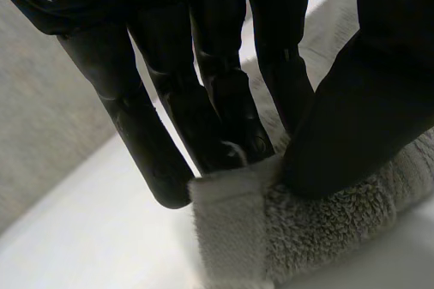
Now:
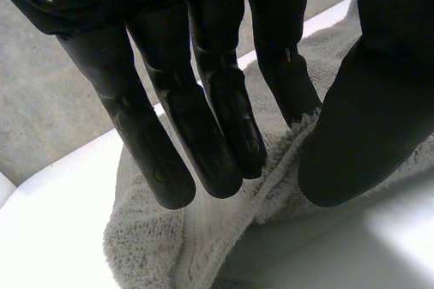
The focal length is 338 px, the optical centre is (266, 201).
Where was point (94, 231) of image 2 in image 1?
[88, 243]
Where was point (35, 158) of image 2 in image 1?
[1, 216]
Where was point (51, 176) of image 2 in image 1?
[24, 226]
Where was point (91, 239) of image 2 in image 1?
[87, 249]
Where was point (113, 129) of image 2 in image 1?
[75, 170]
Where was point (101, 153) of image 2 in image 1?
[70, 190]
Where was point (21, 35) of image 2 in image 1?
out of view
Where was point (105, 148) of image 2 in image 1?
[73, 186]
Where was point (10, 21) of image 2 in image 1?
out of view
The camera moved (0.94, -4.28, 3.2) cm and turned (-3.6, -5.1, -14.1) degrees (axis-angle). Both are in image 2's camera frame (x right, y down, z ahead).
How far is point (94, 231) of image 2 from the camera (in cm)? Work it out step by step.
Same point in image 1: (88, 243)
Lens distortion: small
With the camera's turn undone = (88, 243) rotated by (3.6, 5.1, 14.1) degrees = (123, 181)
Disparity in y = 181 - 231 = -50 px
Pixels from centre = 181 - 201 = -20 px
Depth = (focal length * move down - pixels from centre * move ahead) / disparity = (338 * (-4.28) - (-20) * 3.2) / (-50) = (-1446.64 - (-64)) / (-50) = -1382.64 / (-50) = 27.7 cm
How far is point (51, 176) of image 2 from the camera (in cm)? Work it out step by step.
Same point in image 1: (24, 226)
Lens distortion: small
With the camera's turn undone = (24, 226) rotated by (3.6, 5.1, 14.1) degrees = (70, 151)
Disparity in y = 151 - 176 = -25 px
Pixels from centre = 151 - 201 = -50 px
Depth = (focal length * move down - pixels from centre * move ahead) / disparity = (338 * (-4.28) - (-50) * 3.2) / (-25) = (-1446.64 - (-160)) / (-25) = -1286.64 / (-25) = 51.5 cm
